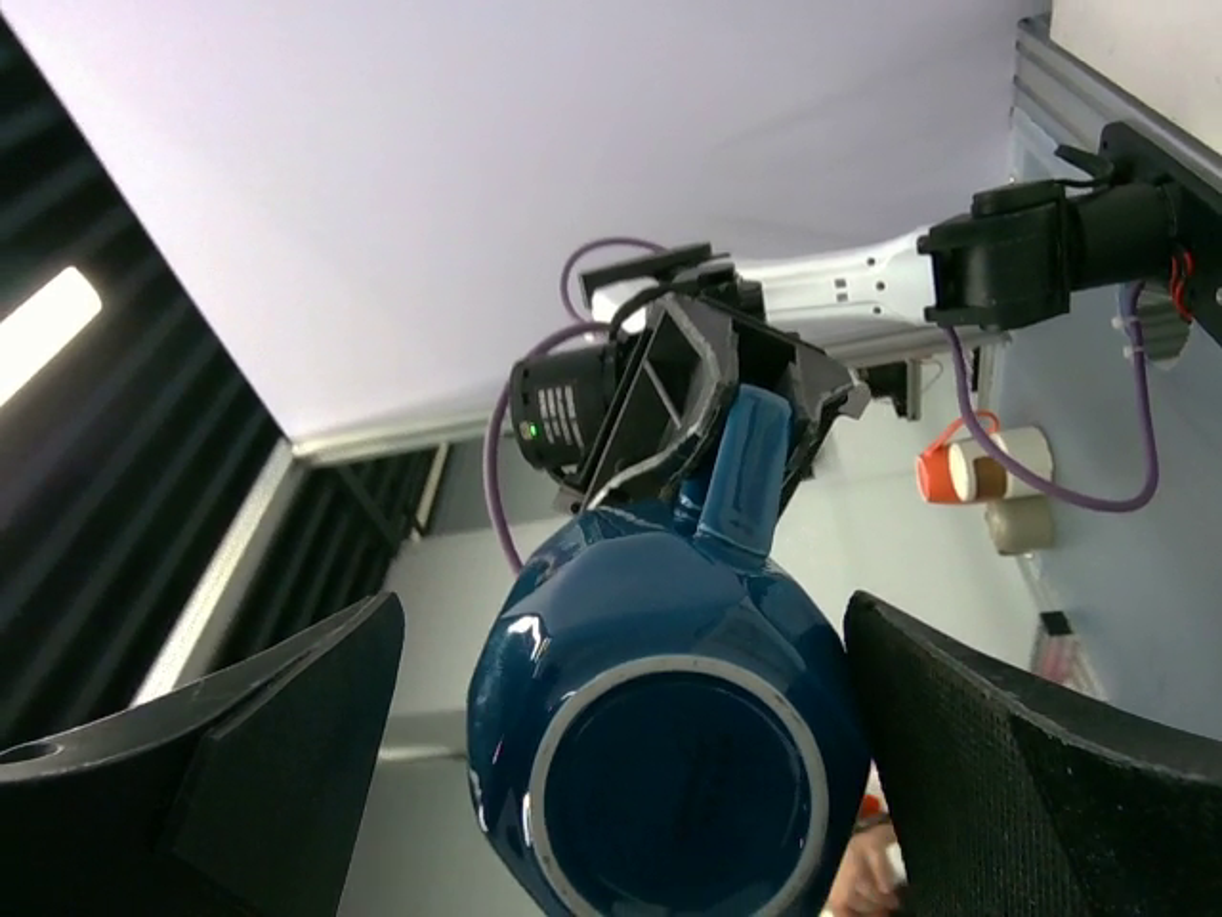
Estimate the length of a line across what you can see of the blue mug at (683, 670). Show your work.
Actual size ≈ 6.4 cm
Opposite edges: (468, 719), (837, 636)
Size in pixels = √((837 - 468)² + (719 - 636)²) = 378 px
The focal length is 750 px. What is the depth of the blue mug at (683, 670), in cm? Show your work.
Distance from the camera = focal length · actual size / size in pixels = 750 · 6.4 / 378 = 12.7 cm
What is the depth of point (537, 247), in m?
0.83
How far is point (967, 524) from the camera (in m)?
2.96
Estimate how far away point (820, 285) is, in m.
0.54
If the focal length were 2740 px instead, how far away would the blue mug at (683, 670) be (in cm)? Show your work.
Distance from the camera = focal length · actual size / size in pixels = 2740 · 6.4 / 378 = 46.4 cm
